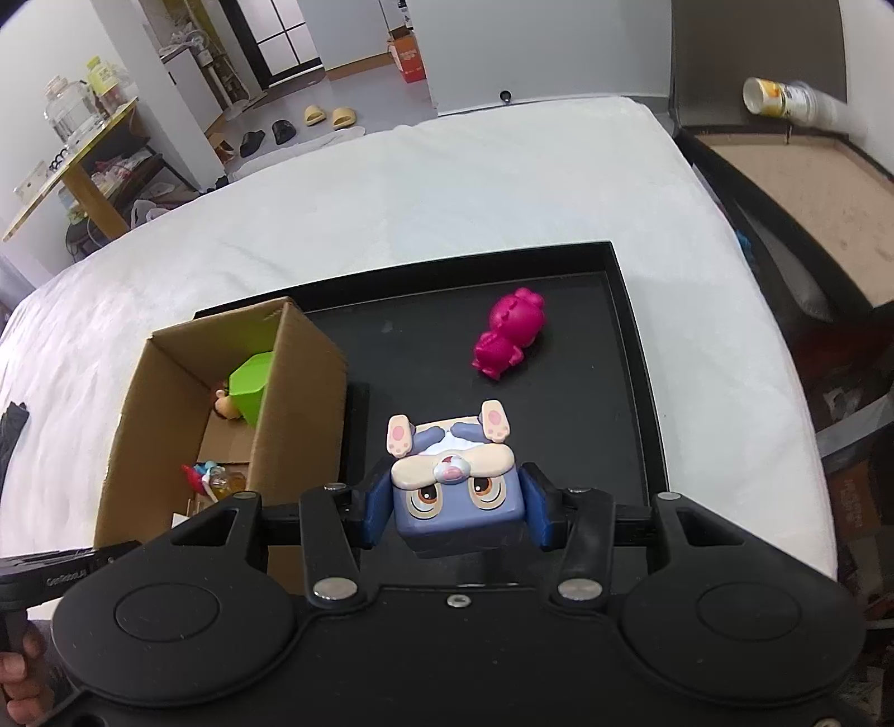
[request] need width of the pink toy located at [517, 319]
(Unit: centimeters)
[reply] I'd estimate 3.1 cm.
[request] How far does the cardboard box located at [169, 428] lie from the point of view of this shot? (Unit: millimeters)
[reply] Looks like 271 mm.
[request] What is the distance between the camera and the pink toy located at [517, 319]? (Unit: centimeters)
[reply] Around 26.6 cm.
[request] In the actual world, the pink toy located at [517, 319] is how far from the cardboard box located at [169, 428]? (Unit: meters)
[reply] It comes to 0.278 m.
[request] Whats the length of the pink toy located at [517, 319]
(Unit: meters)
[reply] Around 0.064 m long.
